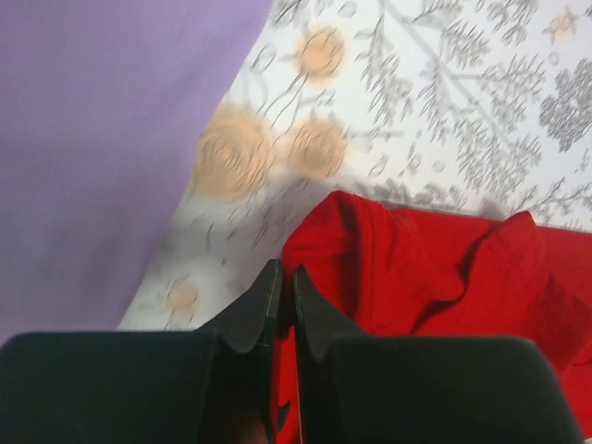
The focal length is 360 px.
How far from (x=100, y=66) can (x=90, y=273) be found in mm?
67

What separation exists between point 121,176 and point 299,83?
0.257 ft

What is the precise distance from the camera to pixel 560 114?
21.4 cm

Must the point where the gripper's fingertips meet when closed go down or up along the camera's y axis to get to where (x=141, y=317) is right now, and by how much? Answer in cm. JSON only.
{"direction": "down", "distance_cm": 2.2}

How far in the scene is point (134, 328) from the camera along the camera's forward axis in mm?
158

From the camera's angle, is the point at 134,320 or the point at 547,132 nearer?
the point at 134,320

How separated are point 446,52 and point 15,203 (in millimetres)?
184

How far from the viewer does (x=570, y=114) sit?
21.8 centimetres

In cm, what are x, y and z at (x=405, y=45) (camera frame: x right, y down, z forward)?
(5.2, -8.0, 15.9)

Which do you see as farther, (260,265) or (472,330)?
(472,330)

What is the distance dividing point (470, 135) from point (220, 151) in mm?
135

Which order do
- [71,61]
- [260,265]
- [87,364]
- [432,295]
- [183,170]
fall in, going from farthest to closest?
[432,295] → [260,265] → [183,170] → [71,61] → [87,364]

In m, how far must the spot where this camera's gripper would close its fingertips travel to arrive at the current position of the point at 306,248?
0.012

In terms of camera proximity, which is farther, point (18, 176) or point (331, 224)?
point (331, 224)

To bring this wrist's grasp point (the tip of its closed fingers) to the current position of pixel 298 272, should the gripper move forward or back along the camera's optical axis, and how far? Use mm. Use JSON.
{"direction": "back", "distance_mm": 22}

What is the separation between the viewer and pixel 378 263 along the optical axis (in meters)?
0.169

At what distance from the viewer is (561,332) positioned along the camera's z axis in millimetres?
244

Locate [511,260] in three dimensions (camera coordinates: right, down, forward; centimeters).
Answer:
(13.6, 2.1, 21.9)

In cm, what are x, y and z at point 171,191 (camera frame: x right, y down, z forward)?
(-4.0, -1.2, 12.3)

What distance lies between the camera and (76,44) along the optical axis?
0.329ft

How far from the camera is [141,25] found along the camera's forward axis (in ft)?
0.341

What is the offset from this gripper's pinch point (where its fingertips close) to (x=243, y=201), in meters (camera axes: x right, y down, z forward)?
(-0.018, -0.028, 0.007)

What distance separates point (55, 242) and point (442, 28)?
18.0cm

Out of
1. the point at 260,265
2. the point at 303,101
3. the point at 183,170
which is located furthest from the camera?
the point at 260,265

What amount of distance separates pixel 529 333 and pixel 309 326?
23.5 centimetres

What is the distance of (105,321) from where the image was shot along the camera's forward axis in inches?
5.37

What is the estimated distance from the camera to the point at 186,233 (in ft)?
0.497
